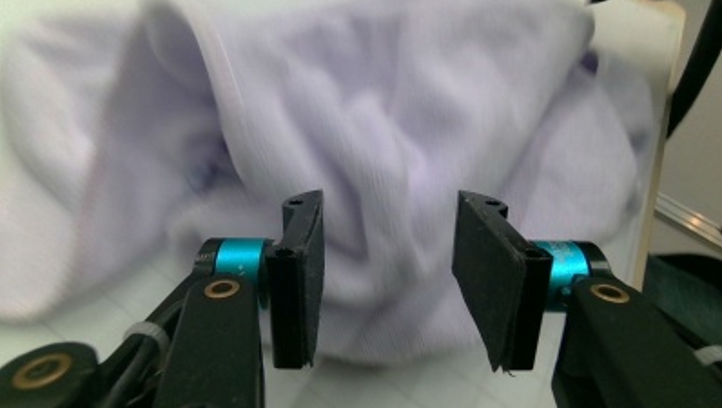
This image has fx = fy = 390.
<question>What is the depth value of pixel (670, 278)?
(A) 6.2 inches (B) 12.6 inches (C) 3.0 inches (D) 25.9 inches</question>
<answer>(B) 12.6 inches</answer>
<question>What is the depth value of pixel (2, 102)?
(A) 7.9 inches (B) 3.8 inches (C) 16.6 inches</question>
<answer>(A) 7.9 inches</answer>
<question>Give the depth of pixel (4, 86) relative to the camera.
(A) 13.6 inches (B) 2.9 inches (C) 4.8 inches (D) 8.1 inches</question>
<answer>(D) 8.1 inches</answer>
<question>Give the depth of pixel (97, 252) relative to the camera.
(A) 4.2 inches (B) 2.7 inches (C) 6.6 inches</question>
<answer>(C) 6.6 inches</answer>
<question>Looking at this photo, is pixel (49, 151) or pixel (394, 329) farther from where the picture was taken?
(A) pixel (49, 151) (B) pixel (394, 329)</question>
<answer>(A) pixel (49, 151)</answer>
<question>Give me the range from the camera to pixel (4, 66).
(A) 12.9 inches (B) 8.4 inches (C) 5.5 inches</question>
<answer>(B) 8.4 inches</answer>
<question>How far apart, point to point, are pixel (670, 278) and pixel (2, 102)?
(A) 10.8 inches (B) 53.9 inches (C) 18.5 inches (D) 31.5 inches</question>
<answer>(C) 18.5 inches</answer>
